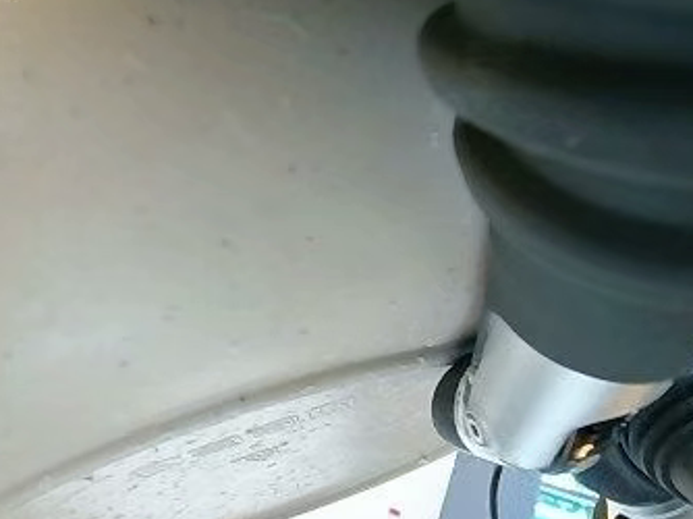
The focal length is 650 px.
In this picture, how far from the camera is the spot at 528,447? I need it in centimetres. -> 11.3 centimetres
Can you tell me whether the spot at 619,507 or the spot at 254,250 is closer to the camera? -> The spot at 254,250
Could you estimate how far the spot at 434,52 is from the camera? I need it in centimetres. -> 6.6 centimetres
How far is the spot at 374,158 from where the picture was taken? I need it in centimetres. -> 7.8 centimetres
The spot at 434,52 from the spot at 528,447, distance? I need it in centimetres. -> 7.4 centimetres
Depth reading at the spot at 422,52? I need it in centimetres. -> 6.9 centimetres
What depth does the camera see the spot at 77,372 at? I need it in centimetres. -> 7.5 centimetres
